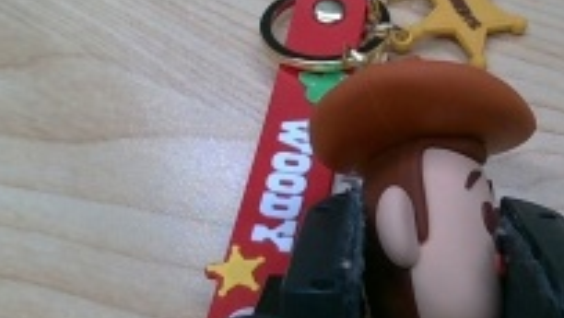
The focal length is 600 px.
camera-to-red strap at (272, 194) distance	4.8 inches.
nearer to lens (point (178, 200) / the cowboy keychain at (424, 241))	The cowboy keychain at (424, 241).
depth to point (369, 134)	3.4 inches.
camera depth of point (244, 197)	4.8 inches.
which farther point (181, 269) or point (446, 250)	Point (181, 269).
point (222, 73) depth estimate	5.8 inches.
